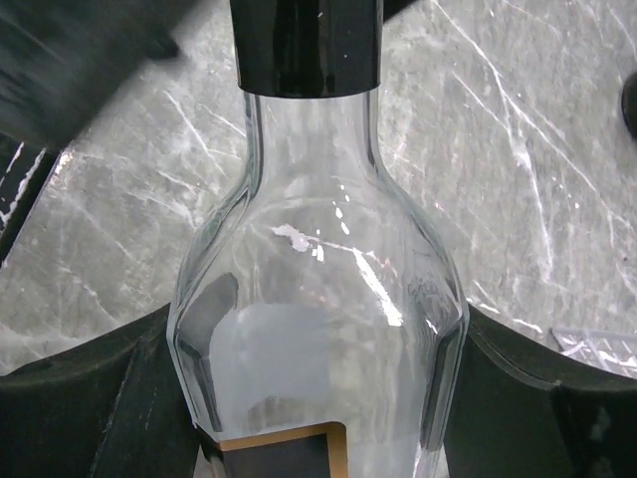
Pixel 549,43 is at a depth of 322 mm.
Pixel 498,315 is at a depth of 289 mm.
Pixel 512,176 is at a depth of 301 mm.
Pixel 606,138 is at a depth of 335 mm.
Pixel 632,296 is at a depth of 333 mm.
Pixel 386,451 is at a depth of 102 mm.
